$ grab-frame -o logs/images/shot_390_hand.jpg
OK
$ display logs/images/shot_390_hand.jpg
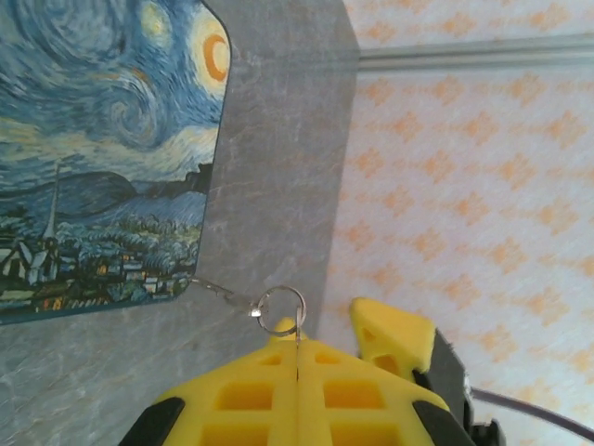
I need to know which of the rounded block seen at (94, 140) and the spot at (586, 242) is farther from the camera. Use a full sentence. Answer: Between the rounded block seen at (94, 140) and the spot at (586, 242), the object deeper in the scene is the spot at (586, 242).
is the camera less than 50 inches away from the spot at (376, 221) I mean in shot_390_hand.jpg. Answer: yes
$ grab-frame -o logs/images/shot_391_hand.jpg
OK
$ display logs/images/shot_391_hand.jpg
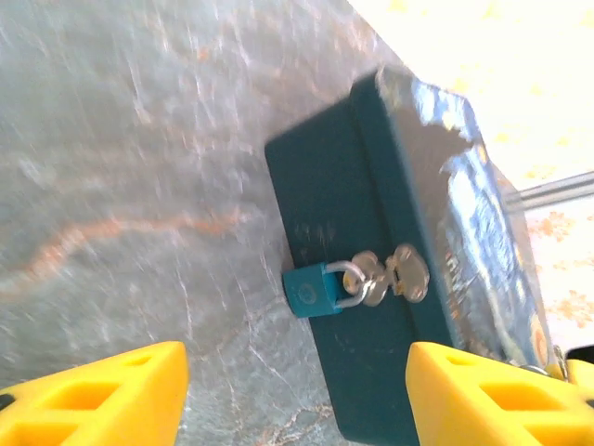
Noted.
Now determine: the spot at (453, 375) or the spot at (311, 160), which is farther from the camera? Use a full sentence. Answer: Of the spot at (453, 375) and the spot at (311, 160), the more distant from the viewpoint is the spot at (311, 160).
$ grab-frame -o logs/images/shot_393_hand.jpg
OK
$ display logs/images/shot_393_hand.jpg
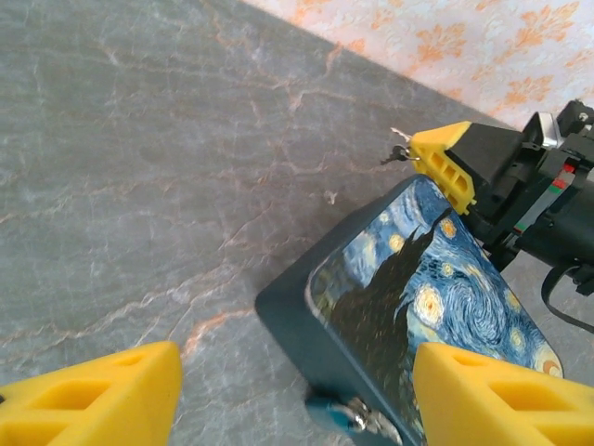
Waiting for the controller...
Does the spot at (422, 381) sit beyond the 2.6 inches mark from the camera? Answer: yes
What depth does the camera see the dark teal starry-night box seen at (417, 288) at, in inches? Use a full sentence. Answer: The camera depth at the dark teal starry-night box seen at (417, 288) is 8.1 inches.
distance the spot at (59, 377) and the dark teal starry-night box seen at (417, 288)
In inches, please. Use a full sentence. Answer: Going straight from the spot at (59, 377) to the dark teal starry-night box seen at (417, 288) covers 7.0 inches.
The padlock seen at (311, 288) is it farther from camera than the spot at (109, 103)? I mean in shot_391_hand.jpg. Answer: yes
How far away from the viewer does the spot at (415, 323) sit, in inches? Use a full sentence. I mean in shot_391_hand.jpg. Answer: Seen from the camera, the spot at (415, 323) lies at a depth of 5.8 inches.
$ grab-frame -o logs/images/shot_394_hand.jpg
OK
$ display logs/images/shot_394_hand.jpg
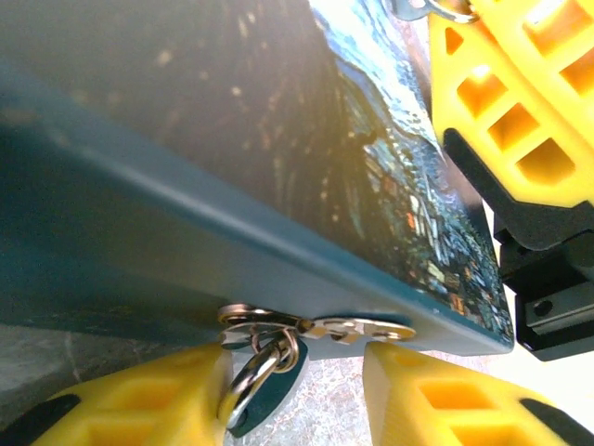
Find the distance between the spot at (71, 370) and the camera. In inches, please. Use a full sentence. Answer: The camera is separated from the spot at (71, 370) by 3.2 inches.
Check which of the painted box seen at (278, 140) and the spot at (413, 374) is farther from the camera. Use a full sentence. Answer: Given the painted box seen at (278, 140) and the spot at (413, 374), the farther one from the lens is the spot at (413, 374).
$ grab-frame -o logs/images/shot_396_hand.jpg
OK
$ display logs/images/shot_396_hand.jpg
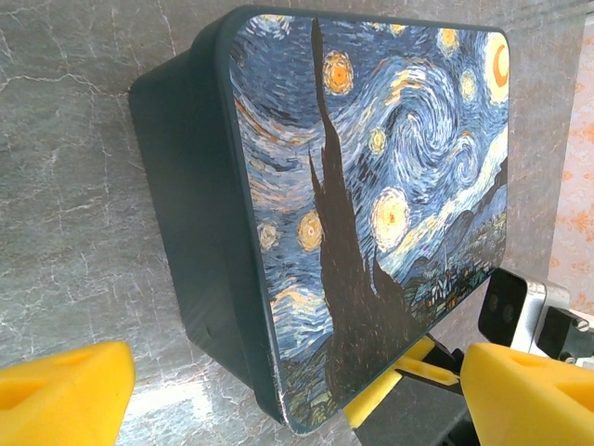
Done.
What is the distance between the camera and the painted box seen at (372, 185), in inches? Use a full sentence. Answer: Seen from the camera, the painted box seen at (372, 185) lies at a depth of 4.9 inches.
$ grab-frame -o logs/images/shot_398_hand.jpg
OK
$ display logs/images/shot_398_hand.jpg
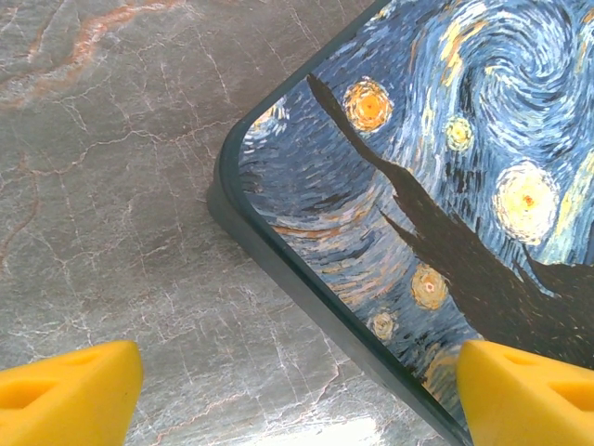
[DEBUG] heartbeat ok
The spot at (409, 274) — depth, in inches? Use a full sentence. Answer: From the lens, the spot at (409, 274) is about 3.5 inches away.
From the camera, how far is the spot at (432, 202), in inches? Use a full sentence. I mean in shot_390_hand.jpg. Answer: Along the camera's viewing axis, the spot at (432, 202) is 25.5 inches out.
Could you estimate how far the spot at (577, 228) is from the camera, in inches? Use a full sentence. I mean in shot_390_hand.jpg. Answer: In camera coordinates, the spot at (577, 228) has a depth of 22.2 inches.
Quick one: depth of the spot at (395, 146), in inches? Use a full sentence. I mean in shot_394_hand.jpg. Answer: In camera coordinates, the spot at (395, 146) has a depth of 2.9 inches.
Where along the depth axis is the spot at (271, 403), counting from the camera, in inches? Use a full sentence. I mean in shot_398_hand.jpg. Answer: The distance between the lens and the spot at (271, 403) is 6.0 inches.
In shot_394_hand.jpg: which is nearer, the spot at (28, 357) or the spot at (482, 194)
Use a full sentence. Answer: When the spot at (28, 357) and the spot at (482, 194) are compared by distance to the camera, the closer is the spot at (28, 357).
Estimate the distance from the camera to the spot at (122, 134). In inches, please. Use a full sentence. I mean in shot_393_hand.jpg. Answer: The spot at (122, 134) lies at roughly 9.1 inches from the camera.
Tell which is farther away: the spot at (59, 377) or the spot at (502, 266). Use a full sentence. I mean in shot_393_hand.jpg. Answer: As for the spot at (59, 377) and the spot at (502, 266), the farther away is the spot at (502, 266).
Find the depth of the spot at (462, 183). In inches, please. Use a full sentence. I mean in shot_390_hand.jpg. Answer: The range from the camera to the spot at (462, 183) is 24.9 inches.
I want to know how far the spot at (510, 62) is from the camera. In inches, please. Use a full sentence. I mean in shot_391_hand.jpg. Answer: The spot at (510, 62) has a depth from the camera of 15.8 inches.
